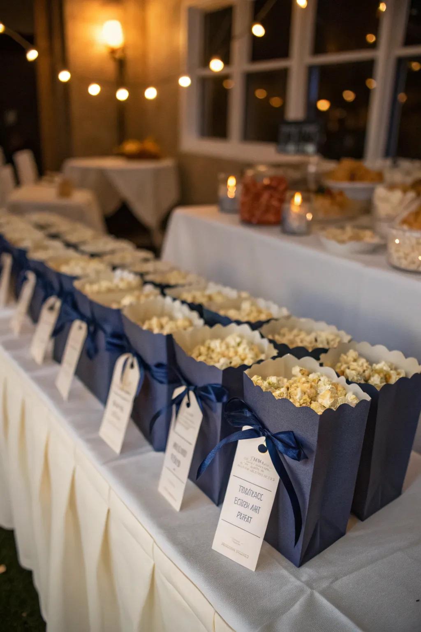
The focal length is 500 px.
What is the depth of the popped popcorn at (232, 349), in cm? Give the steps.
Opposite edges: (190, 355), (259, 348)
Physical size ≈ 10.8 cm
Apparent size = sqrt((259 - 190)^2 + (355 - 348)^2) = 69 px
Depth = focal length * physical size / apparent size = 500 * 10.8 / 69 = 78.3 cm
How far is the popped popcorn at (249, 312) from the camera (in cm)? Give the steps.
Opposite edges: (219, 311), (275, 317)
Physical size ≈ 10.9 cm
Apparent size = sqrt((275 - 219)^2 + (317 - 311)^2) = 56 px
Depth = focal length * physical size / apparent size = 500 * 10.9 / 56 = 97.3 cm
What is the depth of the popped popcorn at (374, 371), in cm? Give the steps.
Opposite edges: (341, 353), (405, 377)
Physical size ≈ 9.7 cm
Apparent size = sqrt((405 - 341)^2 + (377 - 353)^2) = 68 px
Depth = focal length * physical size / apparent size = 500 * 9.7 / 68 = 71.3 cm
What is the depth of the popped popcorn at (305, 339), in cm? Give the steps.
Opposite edges: (270, 338), (340, 342)
Physical size ≈ 11.9 cm
Apparent size = sqrt((340 - 270)^2 + (342 - 338)^2) = 70 px
Depth = focal length * physical size / apparent size = 500 * 11.9 / 70 = 85.0 cm
